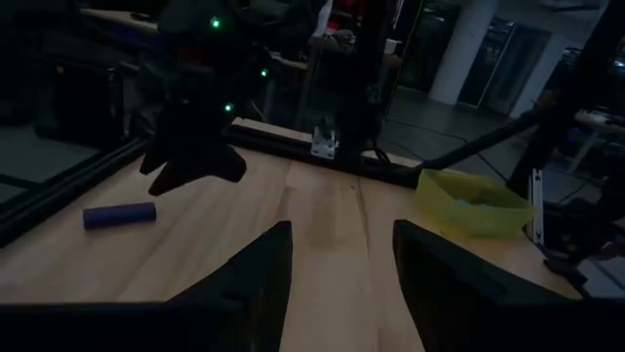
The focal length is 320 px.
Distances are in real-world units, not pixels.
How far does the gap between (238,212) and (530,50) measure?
18.946 ft

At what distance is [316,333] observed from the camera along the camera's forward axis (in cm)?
30.9

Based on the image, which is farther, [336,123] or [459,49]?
[459,49]

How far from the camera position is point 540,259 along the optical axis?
541mm

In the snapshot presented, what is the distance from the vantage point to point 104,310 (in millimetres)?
35

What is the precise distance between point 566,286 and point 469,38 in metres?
5.258

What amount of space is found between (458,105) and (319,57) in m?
3.532

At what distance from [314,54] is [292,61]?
0.205 m

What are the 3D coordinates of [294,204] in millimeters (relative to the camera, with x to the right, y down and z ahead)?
(-32, 42, 511)

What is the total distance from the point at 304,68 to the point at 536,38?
13.527 feet

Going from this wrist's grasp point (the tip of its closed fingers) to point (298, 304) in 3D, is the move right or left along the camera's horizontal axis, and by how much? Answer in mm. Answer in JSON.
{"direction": "left", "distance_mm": 27}

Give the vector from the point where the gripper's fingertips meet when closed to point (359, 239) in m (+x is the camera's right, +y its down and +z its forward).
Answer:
(0.057, 0.070, 0.360)

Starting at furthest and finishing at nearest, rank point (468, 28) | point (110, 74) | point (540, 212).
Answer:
1. point (468, 28)
2. point (110, 74)
3. point (540, 212)

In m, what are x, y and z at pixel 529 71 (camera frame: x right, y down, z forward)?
(3.310, -1.646, 4.814)

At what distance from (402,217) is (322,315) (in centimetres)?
28.2

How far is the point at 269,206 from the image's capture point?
487 millimetres

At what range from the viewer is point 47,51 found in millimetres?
2027

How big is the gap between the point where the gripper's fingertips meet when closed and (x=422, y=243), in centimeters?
3.2

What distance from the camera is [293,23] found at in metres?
0.357

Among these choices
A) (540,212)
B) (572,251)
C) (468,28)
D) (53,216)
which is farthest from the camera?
(468,28)

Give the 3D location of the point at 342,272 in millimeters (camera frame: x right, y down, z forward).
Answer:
(35, 117, 395)

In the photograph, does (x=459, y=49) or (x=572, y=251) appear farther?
(x=459, y=49)

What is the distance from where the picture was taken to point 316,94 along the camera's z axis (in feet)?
9.062

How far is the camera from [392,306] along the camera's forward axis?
36.4cm

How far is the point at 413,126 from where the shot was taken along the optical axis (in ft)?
13.828

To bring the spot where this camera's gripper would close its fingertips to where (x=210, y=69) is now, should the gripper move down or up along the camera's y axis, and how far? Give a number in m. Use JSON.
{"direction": "up", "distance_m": 0.133}
